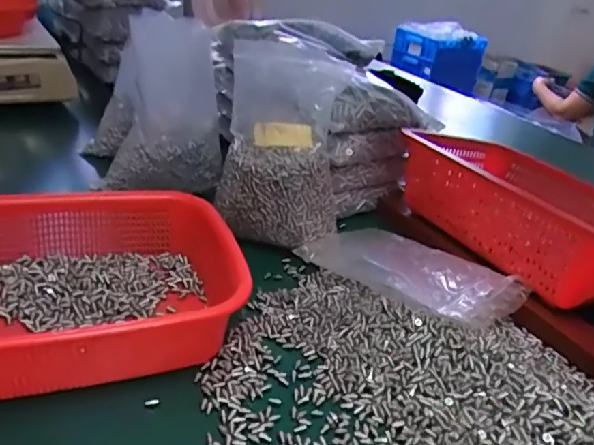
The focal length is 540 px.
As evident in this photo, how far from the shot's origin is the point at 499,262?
1.914 ft

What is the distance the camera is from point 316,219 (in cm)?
59.2

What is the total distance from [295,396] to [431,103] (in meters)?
1.75

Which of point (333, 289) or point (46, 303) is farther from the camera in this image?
point (333, 289)

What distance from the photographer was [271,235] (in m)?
0.59

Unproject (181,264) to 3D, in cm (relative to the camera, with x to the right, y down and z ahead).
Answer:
(-11.9, 4.3, 55.4)

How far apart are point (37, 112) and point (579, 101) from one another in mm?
2150

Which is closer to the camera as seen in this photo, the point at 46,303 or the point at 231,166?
the point at 46,303

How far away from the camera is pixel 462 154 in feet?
2.50

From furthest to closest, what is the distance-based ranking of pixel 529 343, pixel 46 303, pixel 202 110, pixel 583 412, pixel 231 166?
pixel 202 110 → pixel 231 166 → pixel 529 343 → pixel 46 303 → pixel 583 412

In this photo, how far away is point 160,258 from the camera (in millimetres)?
551

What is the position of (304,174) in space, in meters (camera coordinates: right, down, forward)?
(0.008, -0.050, 0.567)

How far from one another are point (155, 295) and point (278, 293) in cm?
11.9

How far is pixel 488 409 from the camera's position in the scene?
0.41 metres

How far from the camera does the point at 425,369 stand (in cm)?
44.7

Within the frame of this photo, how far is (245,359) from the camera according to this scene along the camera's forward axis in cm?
45.7

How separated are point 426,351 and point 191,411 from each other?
0.20 meters

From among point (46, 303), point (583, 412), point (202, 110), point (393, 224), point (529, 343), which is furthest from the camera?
point (202, 110)

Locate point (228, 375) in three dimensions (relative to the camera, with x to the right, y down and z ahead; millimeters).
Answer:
(-55, 124, 437)

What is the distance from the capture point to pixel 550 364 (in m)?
0.50

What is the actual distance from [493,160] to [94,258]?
22.26 inches

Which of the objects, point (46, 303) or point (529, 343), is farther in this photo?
point (529, 343)

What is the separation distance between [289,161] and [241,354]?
0.679 feet
